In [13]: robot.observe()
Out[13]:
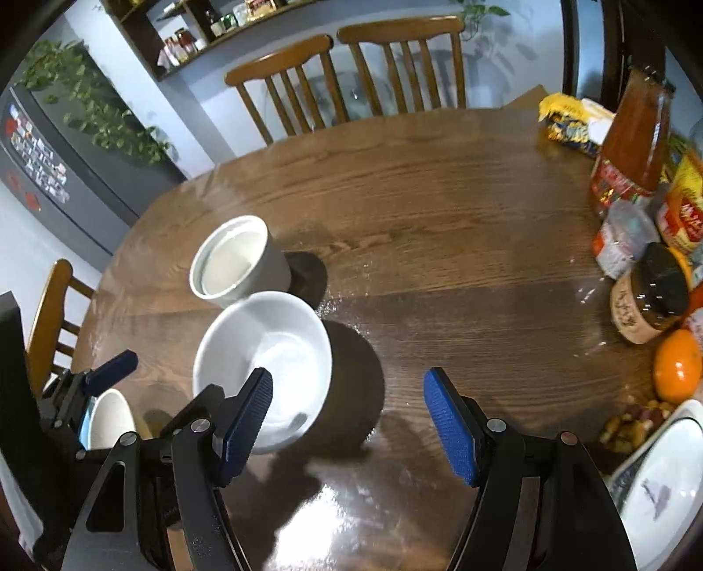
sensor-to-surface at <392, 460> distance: 162 millimetres
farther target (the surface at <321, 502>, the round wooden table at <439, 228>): the round wooden table at <439, 228>
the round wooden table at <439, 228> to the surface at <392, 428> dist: 177 millimetres
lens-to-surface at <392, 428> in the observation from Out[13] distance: 173 millimetres
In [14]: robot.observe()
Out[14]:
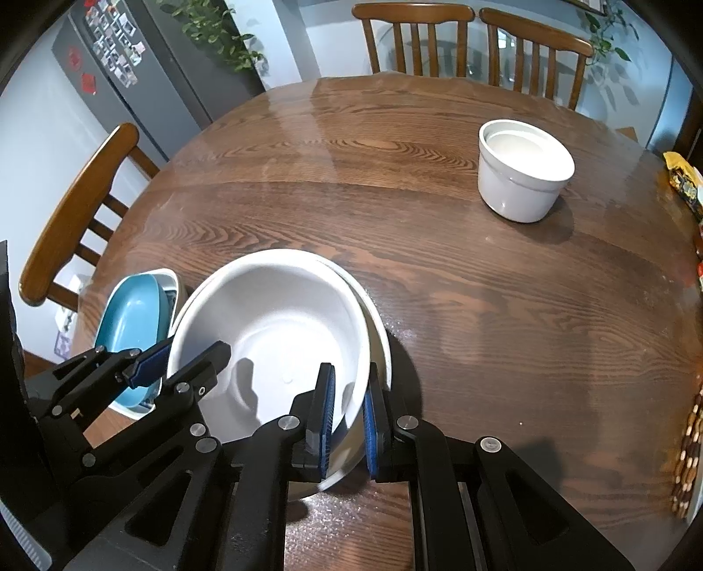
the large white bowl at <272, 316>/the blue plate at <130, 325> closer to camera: the large white bowl
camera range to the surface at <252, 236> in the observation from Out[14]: 249 millimetres
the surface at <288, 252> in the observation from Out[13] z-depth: 278 millimetres
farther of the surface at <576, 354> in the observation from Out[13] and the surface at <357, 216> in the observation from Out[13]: the surface at <357, 216> in the observation from Out[13]
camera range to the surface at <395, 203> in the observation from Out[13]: 266 millimetres
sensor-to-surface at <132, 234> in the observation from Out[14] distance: 326 millimetres
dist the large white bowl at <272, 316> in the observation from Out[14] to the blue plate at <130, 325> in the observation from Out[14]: 200 millimetres
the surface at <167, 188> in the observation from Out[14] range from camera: 352 millimetres
